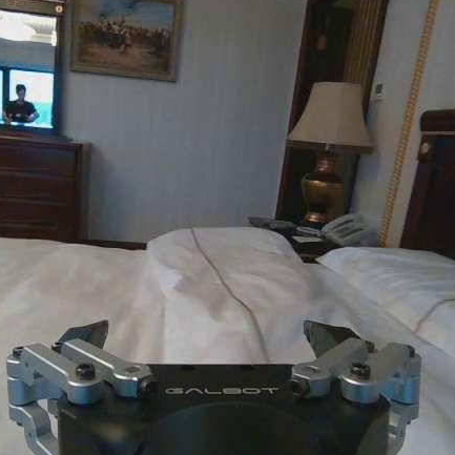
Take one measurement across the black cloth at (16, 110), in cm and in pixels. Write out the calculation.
Real size ≈ 21.5 cm
Opposite edges: (5, 110), (35, 110)
Size in pixels = 35 - 5 = 30 px
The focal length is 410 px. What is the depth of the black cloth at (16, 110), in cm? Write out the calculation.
Depth = focal length · real size / size in pixels = 410 · 21.5 / 30 = 293.8 cm
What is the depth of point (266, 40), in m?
3.15
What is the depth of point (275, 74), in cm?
321.9
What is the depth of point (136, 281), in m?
1.14
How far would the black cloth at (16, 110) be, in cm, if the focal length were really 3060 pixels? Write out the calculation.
Depth = focal length · real size / size in pixels = 3060 · 21.5 / 30 = 2193.0 cm
